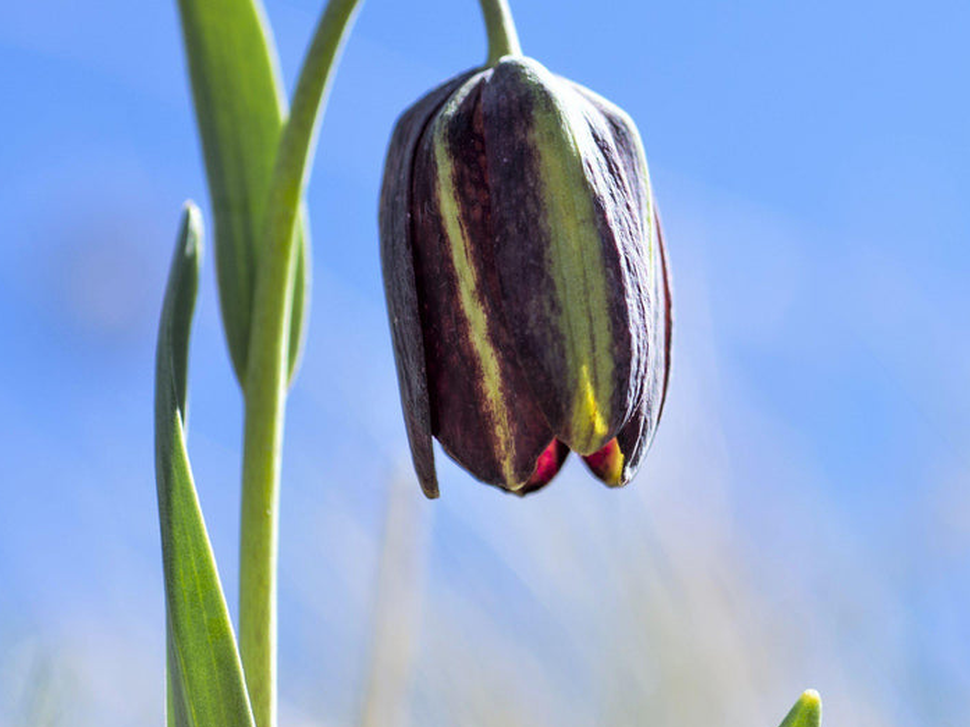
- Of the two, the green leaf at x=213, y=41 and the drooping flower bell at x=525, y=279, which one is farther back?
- That's the green leaf.
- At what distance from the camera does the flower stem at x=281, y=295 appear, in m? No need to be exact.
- 0.13 meters, roughly.
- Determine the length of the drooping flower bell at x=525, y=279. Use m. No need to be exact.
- close to 0.03 meters
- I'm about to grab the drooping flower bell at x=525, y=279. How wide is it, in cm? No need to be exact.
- Something like 2 centimeters.
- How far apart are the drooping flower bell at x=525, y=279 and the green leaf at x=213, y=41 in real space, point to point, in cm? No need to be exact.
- Around 4 centimeters.
